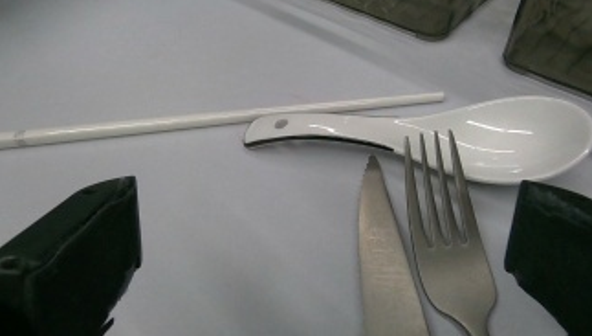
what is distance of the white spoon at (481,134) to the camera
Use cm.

16 cm

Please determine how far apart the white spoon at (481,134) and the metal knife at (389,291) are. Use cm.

8 cm

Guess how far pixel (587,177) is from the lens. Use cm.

15 cm

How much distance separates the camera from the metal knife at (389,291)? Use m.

0.13 m

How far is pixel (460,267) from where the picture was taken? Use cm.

14 cm

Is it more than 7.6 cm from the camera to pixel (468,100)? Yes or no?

Yes

